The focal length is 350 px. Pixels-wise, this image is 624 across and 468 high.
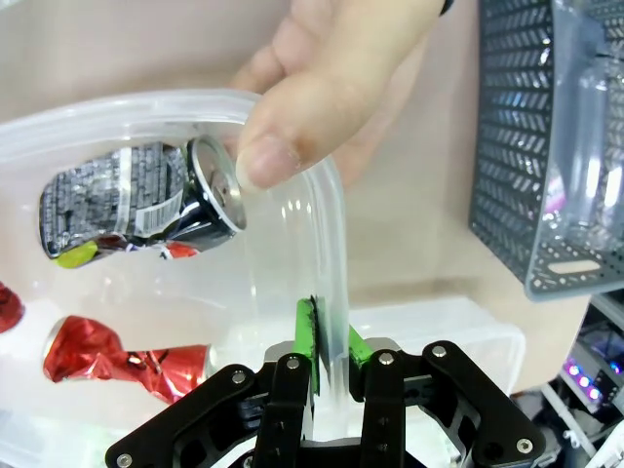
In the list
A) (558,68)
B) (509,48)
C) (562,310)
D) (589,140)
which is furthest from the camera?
(562,310)

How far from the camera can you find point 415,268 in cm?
36.8

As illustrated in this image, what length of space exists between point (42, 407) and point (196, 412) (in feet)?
1.87

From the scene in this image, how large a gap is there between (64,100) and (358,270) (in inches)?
13.65

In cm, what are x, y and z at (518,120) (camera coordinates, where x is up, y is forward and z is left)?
(9.8, 24.3, -16.7)

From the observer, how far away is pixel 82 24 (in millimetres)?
239

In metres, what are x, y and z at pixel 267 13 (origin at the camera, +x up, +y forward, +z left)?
(0.197, 0.260, 0.039)

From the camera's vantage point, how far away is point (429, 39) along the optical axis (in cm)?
27.8

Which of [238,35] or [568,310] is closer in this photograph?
[238,35]

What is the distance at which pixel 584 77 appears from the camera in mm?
290

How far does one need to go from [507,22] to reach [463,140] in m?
0.13

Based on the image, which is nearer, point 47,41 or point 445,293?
point 47,41

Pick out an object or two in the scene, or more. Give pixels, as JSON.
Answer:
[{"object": "clear plastic bottle", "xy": [584, 146]}, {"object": "black-and-silver can", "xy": [146, 200]}]

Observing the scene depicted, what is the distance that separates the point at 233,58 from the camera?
273 millimetres

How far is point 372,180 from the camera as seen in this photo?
12.90 inches

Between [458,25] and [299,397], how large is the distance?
0.34 metres

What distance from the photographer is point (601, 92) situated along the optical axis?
294mm

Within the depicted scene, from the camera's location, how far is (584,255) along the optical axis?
309 millimetres
